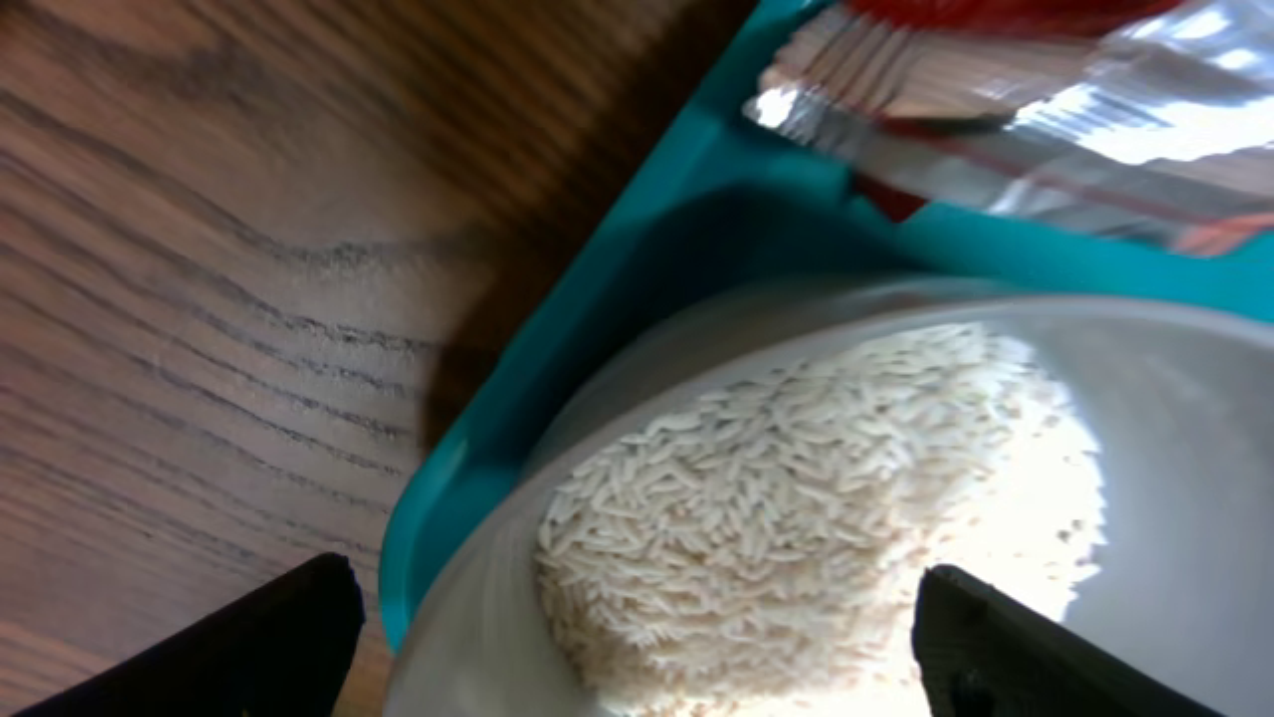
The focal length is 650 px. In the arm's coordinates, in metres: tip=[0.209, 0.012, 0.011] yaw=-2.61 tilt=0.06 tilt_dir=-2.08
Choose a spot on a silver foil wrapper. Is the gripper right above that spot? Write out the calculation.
Silver foil wrapper: at (1085, 136)
Spot straight below the gripper: (629, 535)
Offset right in the image ~ 0.041 m
Offset up in the image ~ 0.065 m
Image right, in the arm's axes = (cos(yaw), sin(yaw)) = (cos(-2.61), sin(-2.61)) = (-0.862, -0.507)
Image up, in the arm's axes = (-sin(yaw), cos(yaw)) = (0.507, -0.862)
Move = offset right * image right + offset up * image up = 0.041 * (-0.862, -0.507) + 0.065 * (0.507, -0.862) = (-0.002, -0.077) m
Goal = tip + move = (0.209, 0.012) + (-0.002, -0.077) = (0.207, -0.065) m
Length of the move = sqrt((-0.002)**2 + (-0.077)**2) = 0.077 m
Lined up (within 0.02 m)? 0.077 >= 0.02, so no
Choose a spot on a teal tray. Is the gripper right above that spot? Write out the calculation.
Teal tray: at (737, 212)
Spot straight below the gripper: (629, 535)
Offset right in the image ~ 0.015 m
Offset up in the image ~ 0.051 m
Image right, in the arm's axes = (cos(yaw), sin(yaw)) = (cos(-2.61), sin(-2.61)) = (-0.862, -0.507)
Image up, in the arm's axes = (-sin(yaw), cos(yaw)) = (0.507, -0.862)
Move = offset right * image right + offset up * image up = 0.015 * (-0.862, -0.507) + 0.051 * (0.507, -0.862) = (0.013, -0.052) m
Goal = tip + move = (0.209, 0.012) + (0.013, -0.052) = (0.222, -0.040) m
Length of the move = sqrt(0.013**2 + (-0.052)**2) = 0.054 m
Lined up (within 0.02 m)? 0.054 >= 0.02, so no
